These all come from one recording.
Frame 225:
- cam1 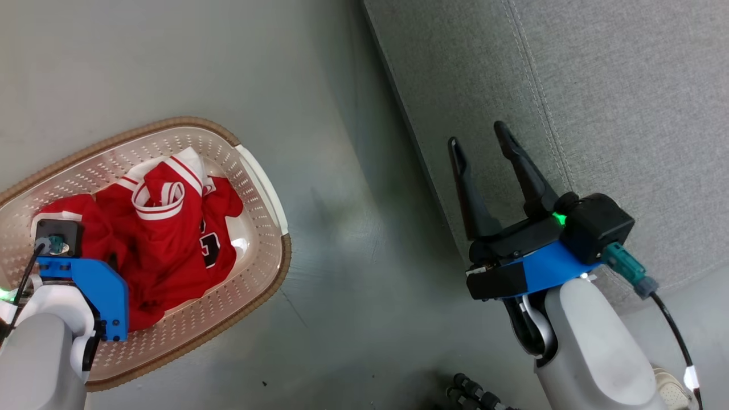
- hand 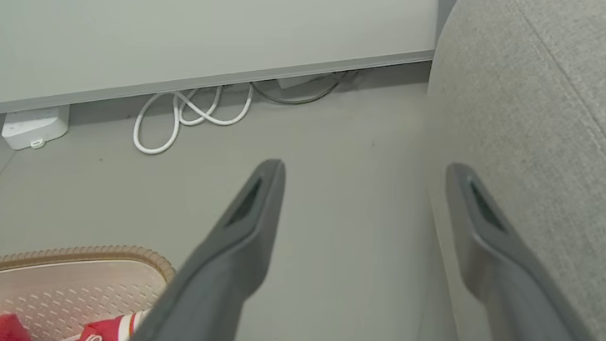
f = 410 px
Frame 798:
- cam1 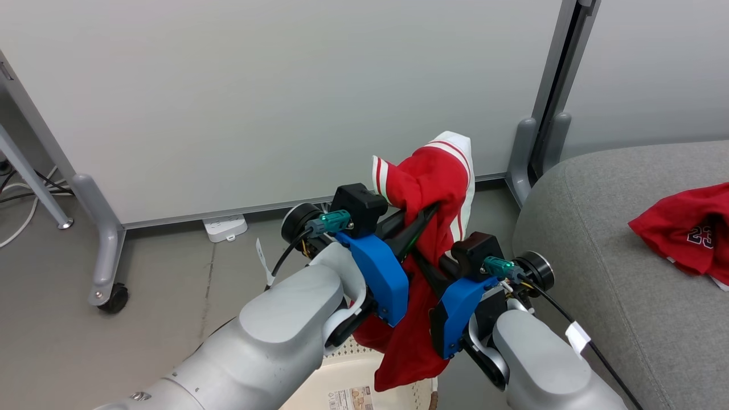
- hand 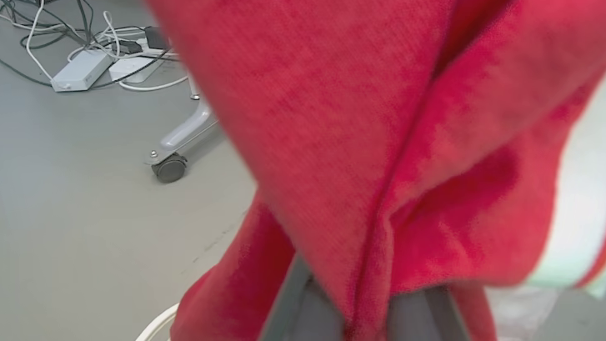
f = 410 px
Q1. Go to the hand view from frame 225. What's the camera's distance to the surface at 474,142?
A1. 0.242 m.

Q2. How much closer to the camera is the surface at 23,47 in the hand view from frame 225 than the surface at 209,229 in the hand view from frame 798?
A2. 0.140 m.

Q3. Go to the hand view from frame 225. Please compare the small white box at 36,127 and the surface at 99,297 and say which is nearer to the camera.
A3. The surface at 99,297.

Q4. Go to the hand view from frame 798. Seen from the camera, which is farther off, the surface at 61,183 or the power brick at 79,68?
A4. The power brick at 79,68.

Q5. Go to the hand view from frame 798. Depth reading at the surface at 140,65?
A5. 1.215 m.

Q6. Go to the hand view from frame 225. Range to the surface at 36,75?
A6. 0.671 m.

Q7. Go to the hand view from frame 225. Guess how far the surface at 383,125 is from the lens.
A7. 0.654 m.

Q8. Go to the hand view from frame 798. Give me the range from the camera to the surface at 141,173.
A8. 0.902 m.

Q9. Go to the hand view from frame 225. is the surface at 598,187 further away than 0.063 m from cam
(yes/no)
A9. Yes.

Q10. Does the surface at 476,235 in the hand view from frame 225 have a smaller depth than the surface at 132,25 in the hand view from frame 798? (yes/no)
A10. Yes.

